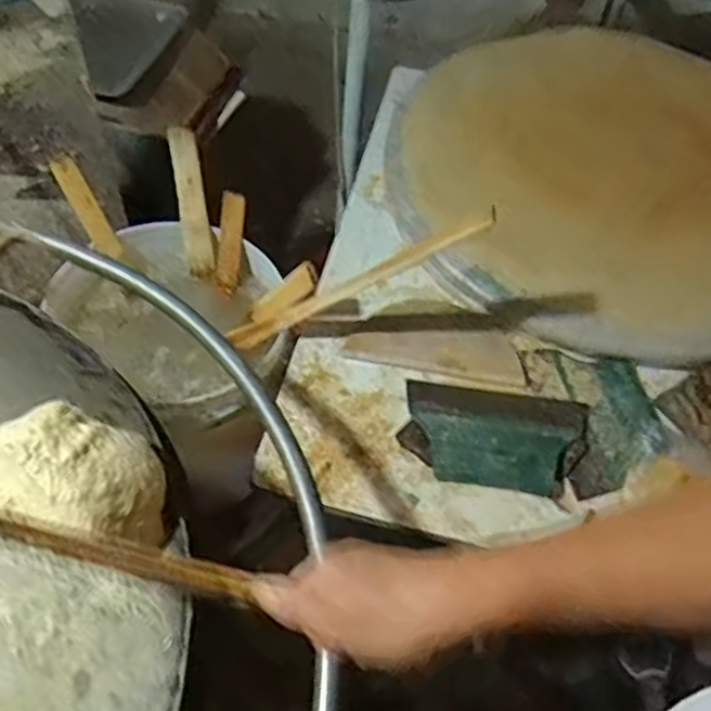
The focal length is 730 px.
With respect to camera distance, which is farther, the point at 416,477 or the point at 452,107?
the point at 452,107

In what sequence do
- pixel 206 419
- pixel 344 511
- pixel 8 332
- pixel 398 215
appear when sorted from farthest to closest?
pixel 398 215 → pixel 206 419 → pixel 344 511 → pixel 8 332

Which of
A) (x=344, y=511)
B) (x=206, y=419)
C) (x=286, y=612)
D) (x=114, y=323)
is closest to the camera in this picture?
(x=286, y=612)

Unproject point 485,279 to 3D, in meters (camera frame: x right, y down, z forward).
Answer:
(0.161, -0.095, 0.910)

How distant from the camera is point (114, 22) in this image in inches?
58.35

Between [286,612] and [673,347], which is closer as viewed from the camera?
[286,612]

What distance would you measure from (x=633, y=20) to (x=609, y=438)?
6.383 feet

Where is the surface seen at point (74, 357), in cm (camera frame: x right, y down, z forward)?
(-23.1, 0.1, 60.3)

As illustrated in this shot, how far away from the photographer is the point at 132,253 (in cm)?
94.7

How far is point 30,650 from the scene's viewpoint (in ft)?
1.525

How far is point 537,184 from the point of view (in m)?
1.059

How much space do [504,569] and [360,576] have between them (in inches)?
3.14

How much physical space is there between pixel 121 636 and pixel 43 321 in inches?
11.09

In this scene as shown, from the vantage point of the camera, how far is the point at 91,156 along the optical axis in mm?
1017

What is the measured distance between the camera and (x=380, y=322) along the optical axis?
36.08 inches

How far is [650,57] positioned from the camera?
1.230m

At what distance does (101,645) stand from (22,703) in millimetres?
53

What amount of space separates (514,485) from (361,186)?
0.527 meters

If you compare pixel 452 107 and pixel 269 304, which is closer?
pixel 269 304

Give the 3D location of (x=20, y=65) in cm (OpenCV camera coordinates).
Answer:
(-40.8, -35.3, 89.4)

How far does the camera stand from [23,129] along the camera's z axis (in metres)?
0.941

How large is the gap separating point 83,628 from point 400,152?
76.3cm

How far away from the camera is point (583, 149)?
1.048m
